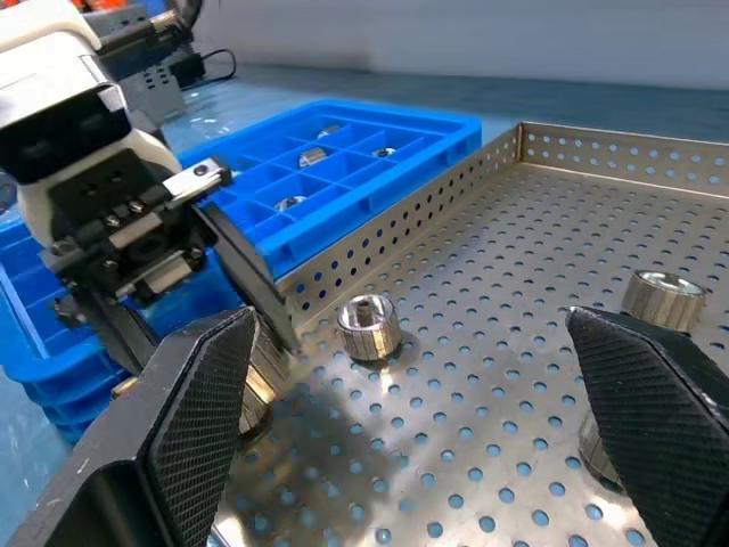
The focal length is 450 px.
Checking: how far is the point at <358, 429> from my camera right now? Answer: 22.0 cm.
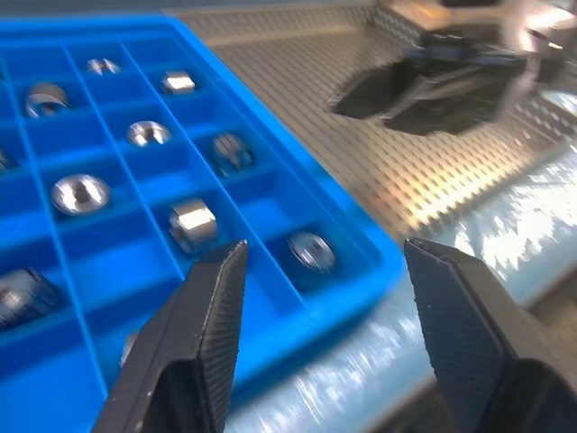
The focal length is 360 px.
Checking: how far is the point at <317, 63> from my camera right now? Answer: 50.6 cm.
